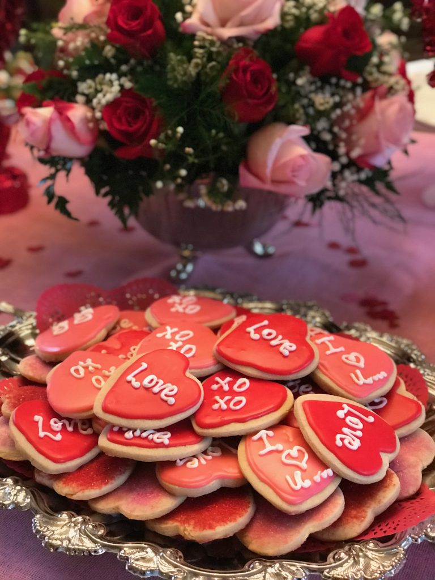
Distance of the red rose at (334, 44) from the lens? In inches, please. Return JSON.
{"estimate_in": 26.6}
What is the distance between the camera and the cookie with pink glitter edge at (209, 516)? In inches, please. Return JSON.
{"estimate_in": 20.4}
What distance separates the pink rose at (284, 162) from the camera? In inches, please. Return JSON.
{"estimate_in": 26.7}
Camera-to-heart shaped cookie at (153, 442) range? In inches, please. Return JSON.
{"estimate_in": 20.9}
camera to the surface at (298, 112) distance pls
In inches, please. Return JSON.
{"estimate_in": 27.9}
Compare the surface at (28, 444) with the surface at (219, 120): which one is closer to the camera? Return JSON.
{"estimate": "surface at (28, 444)"}
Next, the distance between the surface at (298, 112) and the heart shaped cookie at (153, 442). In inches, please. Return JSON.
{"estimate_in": 13.1}
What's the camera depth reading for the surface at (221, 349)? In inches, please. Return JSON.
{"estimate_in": 23.4}
